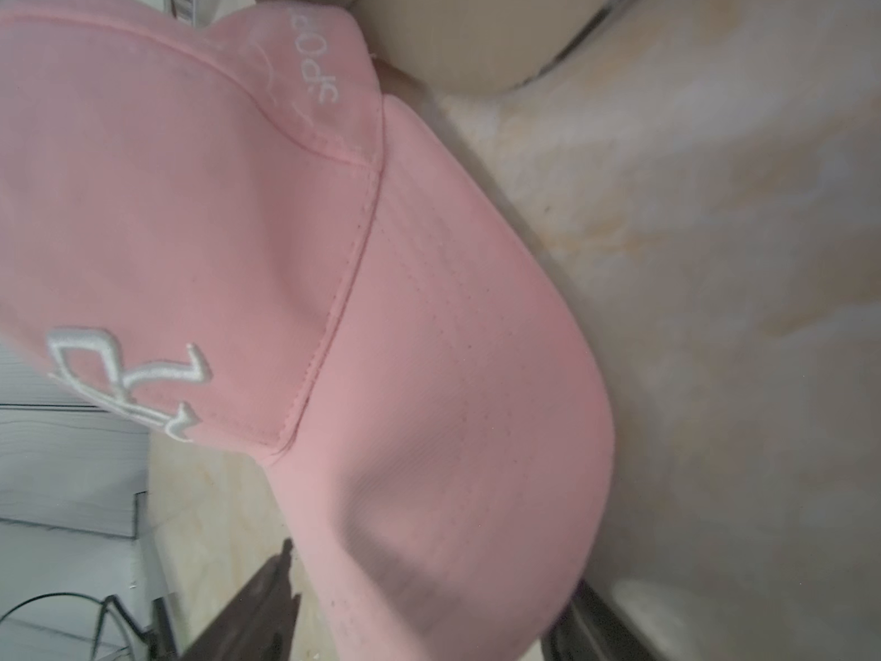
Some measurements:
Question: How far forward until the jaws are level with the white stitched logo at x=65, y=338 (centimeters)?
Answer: 1.6 cm

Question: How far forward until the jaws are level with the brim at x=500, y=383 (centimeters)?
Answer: 1.1 cm

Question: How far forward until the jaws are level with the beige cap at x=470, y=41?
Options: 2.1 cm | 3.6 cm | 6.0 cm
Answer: 6.0 cm

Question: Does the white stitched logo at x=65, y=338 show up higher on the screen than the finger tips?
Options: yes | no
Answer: yes

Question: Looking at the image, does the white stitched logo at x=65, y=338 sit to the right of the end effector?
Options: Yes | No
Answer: No

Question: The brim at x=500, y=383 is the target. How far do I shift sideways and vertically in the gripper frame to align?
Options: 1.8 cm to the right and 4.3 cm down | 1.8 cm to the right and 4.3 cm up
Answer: 1.8 cm to the right and 4.3 cm up

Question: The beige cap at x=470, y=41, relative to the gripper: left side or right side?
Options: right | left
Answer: right

